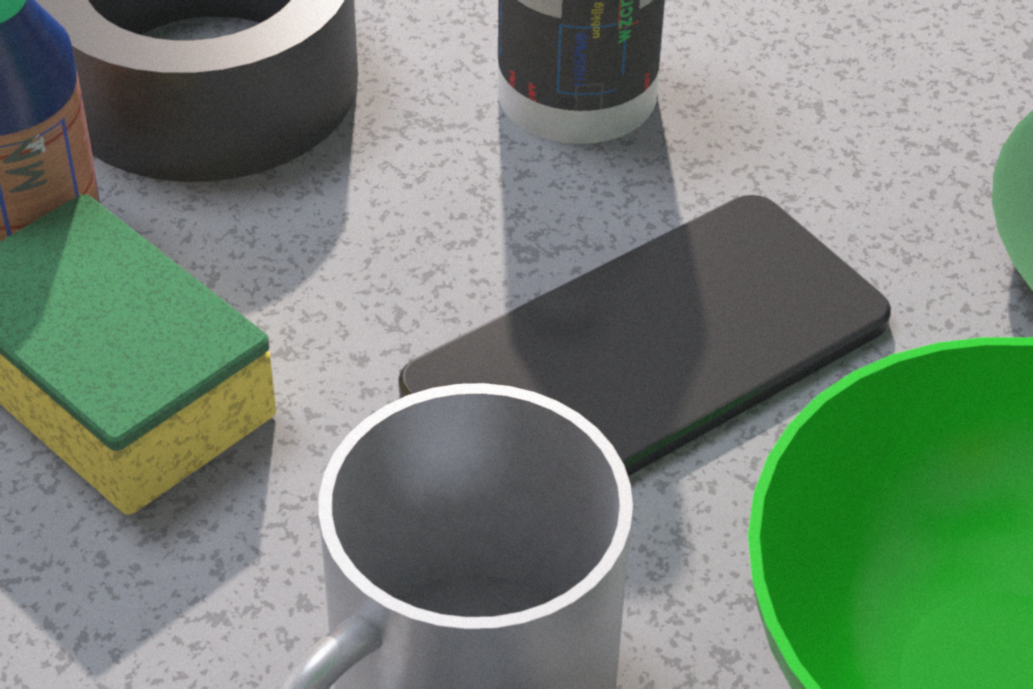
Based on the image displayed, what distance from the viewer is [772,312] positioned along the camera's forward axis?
2.129 ft

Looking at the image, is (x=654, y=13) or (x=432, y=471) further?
(x=654, y=13)

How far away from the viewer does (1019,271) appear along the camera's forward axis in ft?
2.117

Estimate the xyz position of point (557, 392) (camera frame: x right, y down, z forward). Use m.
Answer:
(0.013, 0.015, 0.624)

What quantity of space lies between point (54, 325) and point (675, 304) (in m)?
0.194

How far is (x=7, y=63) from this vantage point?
1.978 ft

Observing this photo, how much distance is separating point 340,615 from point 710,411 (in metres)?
0.163

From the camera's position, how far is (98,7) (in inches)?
28.47

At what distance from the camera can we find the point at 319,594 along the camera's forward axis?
58.0cm

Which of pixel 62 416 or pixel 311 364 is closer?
pixel 62 416

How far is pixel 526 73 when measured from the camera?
70.2 centimetres

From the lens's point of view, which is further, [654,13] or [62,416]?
[654,13]

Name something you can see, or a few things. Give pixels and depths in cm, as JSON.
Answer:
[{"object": "phone", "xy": [675, 330], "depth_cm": 64.3}]

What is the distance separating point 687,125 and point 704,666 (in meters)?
0.231

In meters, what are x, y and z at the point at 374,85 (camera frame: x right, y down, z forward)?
(-0.052, -0.094, 0.737)

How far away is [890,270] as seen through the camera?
2.214 ft

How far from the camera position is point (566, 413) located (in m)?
0.520
